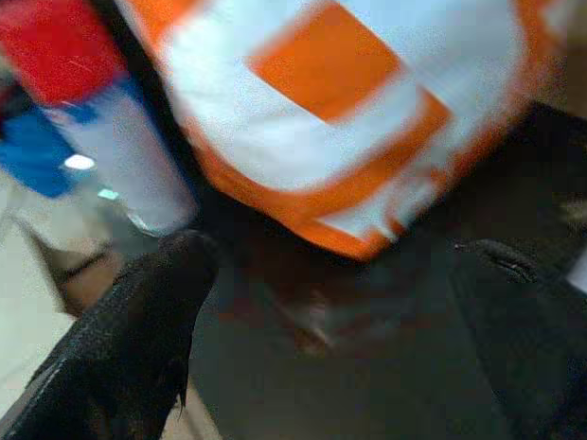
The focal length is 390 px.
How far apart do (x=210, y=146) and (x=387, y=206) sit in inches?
4.76

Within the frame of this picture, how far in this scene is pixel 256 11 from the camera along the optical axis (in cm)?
16.1

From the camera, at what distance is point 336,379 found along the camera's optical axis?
0.265m

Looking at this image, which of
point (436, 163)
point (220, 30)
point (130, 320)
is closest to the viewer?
point (130, 320)

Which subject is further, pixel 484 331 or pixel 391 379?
pixel 391 379

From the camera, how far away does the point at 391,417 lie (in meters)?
0.244

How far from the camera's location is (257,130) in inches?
7.89

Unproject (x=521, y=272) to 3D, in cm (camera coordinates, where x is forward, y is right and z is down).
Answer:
(7.4, 4.4, 1.0)

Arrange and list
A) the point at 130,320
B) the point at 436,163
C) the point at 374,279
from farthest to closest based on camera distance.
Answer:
1. the point at 374,279
2. the point at 436,163
3. the point at 130,320

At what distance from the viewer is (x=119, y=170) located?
0.287 m

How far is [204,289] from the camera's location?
0.298ft

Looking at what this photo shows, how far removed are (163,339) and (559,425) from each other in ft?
0.222

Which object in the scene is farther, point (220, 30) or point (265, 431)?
point (265, 431)

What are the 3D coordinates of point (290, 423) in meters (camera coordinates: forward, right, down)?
(0.254, -0.002, 0.135)

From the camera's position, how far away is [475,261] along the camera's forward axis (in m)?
0.085

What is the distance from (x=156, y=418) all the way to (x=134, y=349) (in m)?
0.014

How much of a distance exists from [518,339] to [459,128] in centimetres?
18.6

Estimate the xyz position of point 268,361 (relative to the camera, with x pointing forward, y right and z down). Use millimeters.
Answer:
(282, -18, 104)

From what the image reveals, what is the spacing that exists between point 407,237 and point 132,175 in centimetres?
22.3

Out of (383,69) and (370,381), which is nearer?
(383,69)

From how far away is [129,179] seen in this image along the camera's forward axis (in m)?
0.295

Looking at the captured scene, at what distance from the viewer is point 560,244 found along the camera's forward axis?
0.291m

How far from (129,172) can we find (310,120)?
0.164 metres
